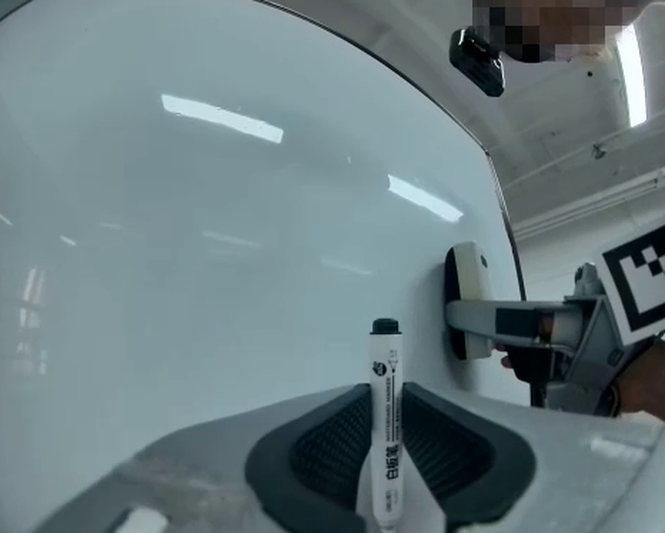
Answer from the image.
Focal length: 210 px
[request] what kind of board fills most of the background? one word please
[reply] whiteboard
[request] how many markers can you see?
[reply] there's just one marker.
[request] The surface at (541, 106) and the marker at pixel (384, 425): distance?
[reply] Approximately 337.0 centimeters
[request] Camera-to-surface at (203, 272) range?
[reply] Approximately 13.3 centimeters
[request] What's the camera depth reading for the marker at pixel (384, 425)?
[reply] Approximately 9.0 centimeters
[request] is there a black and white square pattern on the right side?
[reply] yes, there is
